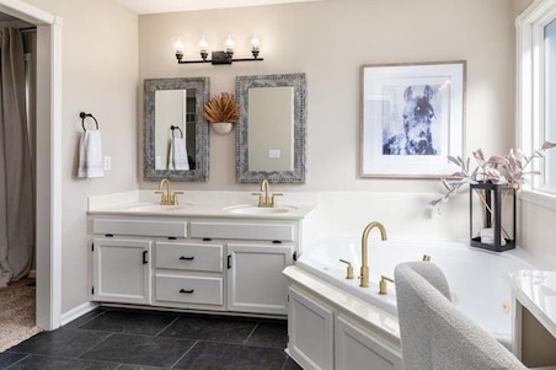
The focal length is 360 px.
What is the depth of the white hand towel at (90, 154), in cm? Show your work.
Endpoints: (90, 129), (90, 178)
Real span ≈ 36.7 cm
Span in pixels = 178 − 129 = 49 px
Distance from the camera = focal length × real span ÷ span in pixels = 360 × 36.7 ÷ 49 = 269.6 cm
